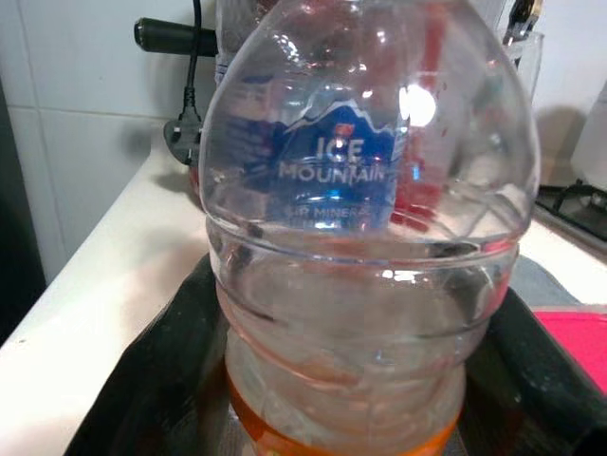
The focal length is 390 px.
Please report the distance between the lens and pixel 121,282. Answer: 25.2 centimetres or so.
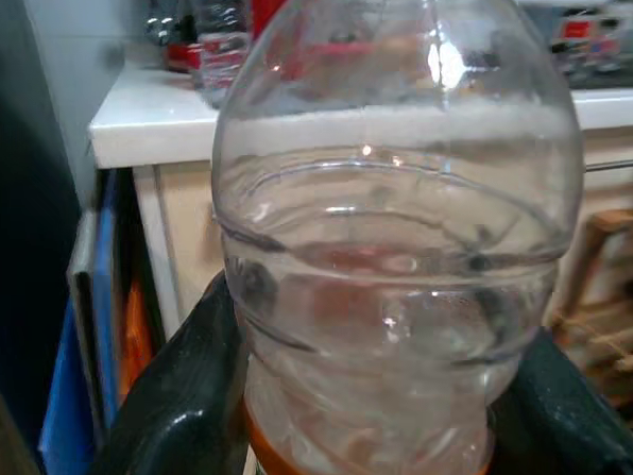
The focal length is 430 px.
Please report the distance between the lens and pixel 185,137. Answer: 38.7 centimetres or so.
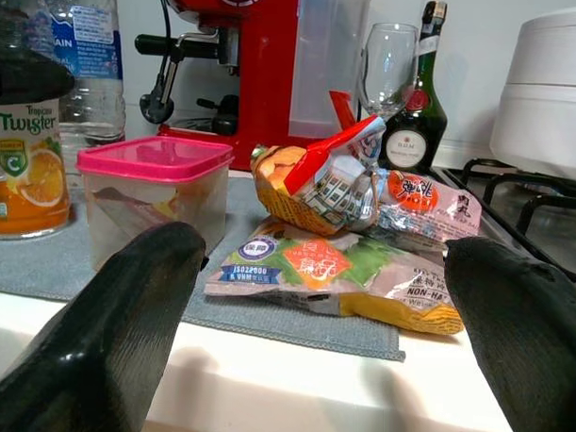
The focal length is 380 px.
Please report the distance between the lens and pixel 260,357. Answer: 15.8 centimetres or so.
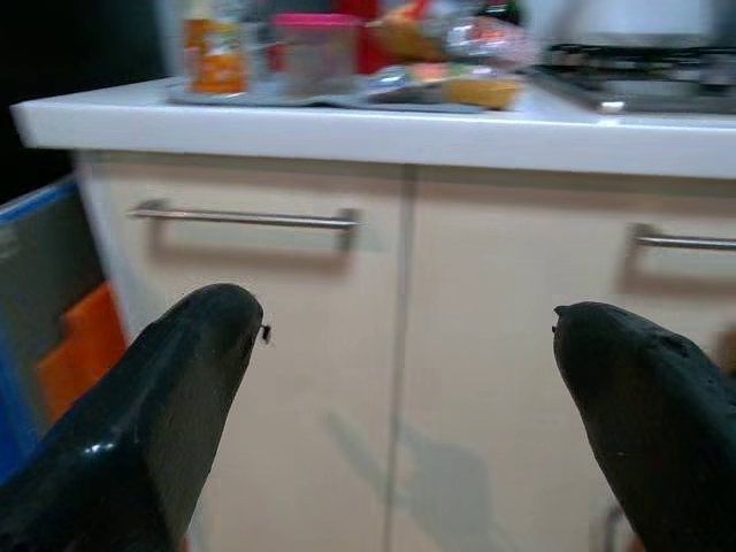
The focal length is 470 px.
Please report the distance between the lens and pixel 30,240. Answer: 40.5 centimetres or so.
